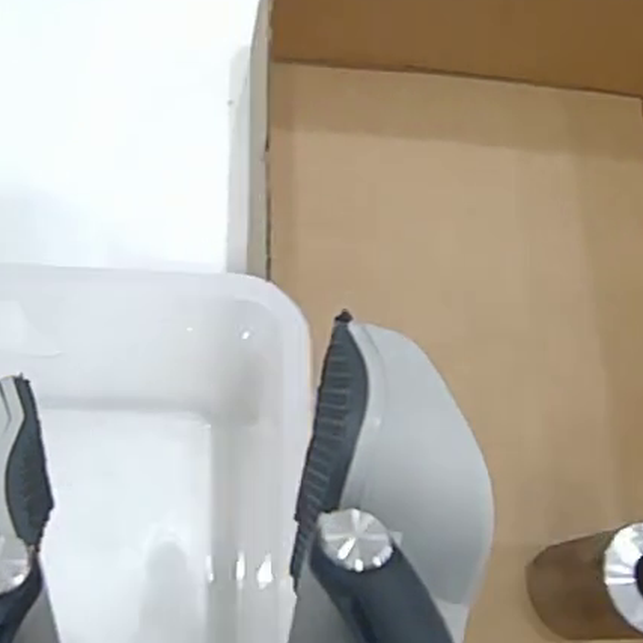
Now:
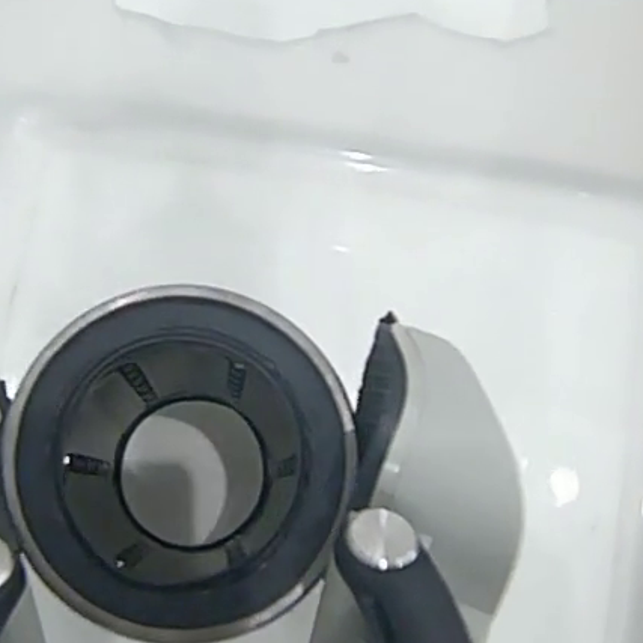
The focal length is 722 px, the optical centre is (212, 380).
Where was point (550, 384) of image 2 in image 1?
[143, 535]
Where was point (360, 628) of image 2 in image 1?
on the gripper
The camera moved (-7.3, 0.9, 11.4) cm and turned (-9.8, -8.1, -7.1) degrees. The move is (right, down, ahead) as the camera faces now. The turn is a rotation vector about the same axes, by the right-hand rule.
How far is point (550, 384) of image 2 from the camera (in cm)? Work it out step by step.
Same point in image 1: (143, 535)
Lens distortion: too large to triangulate
Depth ≈ 17.2 cm
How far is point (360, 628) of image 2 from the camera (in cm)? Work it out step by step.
Same point in image 1: it moves with the camera, so can't triangulate
Depth ≈ 8.4 cm
